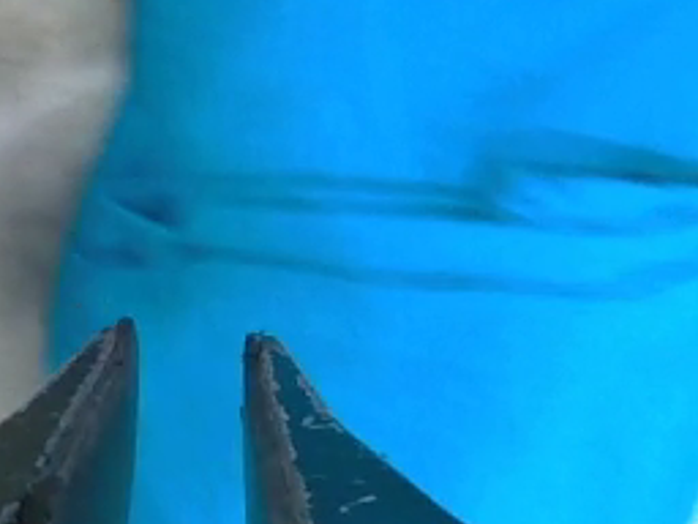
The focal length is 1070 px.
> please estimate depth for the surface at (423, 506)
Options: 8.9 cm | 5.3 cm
8.9 cm
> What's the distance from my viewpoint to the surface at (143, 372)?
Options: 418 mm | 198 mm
198 mm
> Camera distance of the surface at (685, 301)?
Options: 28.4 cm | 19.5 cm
28.4 cm
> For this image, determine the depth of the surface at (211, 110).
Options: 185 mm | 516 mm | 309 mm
185 mm
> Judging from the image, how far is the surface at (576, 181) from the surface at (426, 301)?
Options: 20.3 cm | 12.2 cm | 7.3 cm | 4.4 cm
4.4 cm
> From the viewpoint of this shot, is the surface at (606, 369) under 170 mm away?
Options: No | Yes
No
